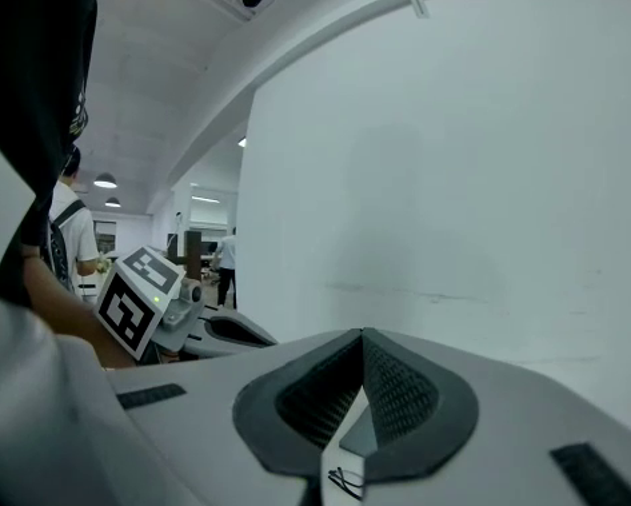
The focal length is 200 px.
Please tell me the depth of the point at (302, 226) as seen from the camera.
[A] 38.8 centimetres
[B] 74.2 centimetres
[B]
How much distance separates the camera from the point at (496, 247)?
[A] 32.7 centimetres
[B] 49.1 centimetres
[A]
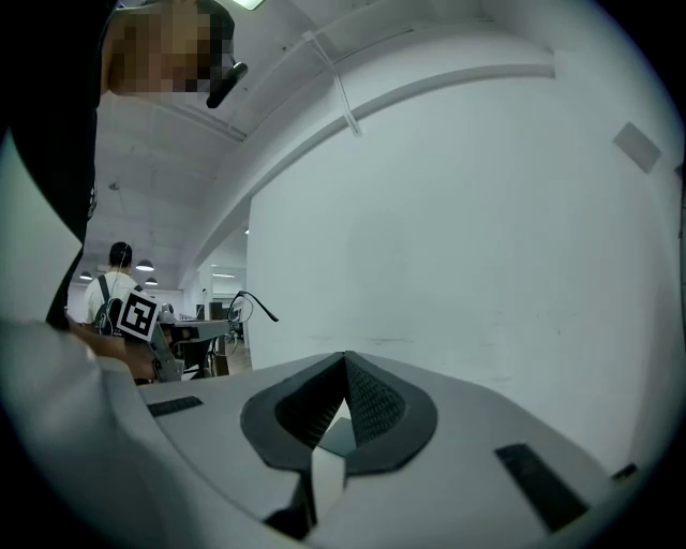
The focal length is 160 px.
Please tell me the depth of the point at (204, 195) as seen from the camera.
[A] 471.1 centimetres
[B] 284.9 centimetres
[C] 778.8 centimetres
[B]
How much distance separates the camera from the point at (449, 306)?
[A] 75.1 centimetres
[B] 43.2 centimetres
[B]
